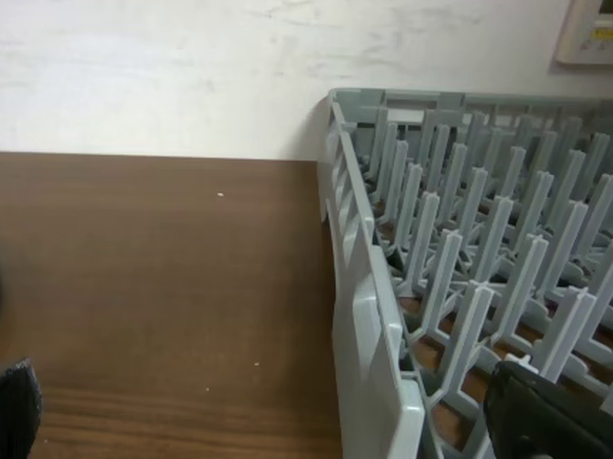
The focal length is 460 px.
**Can you tell me the distance from the gripper's fingers to the dishwasher rack at (492, 265) (inches)?**
Approximately 12.9 inches.

